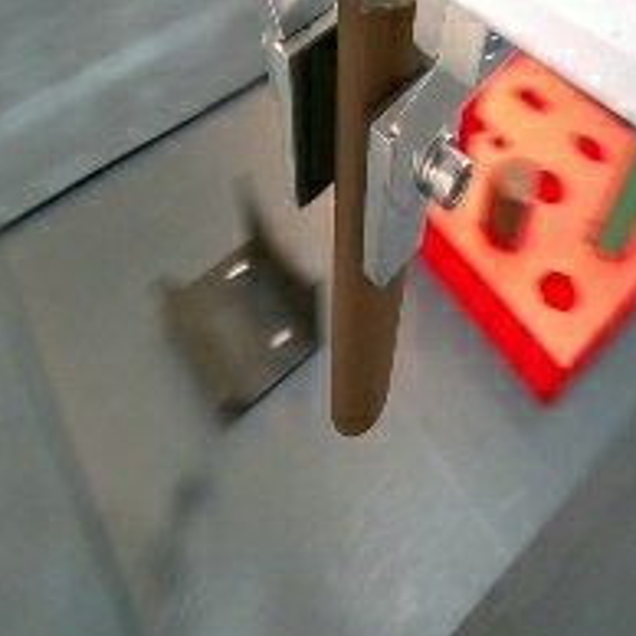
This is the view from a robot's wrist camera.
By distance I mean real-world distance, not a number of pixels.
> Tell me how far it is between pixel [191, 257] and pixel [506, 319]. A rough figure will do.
31 centimeters
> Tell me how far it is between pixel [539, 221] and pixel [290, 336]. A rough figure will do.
24 centimeters
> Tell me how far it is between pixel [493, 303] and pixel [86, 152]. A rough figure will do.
45 centimeters
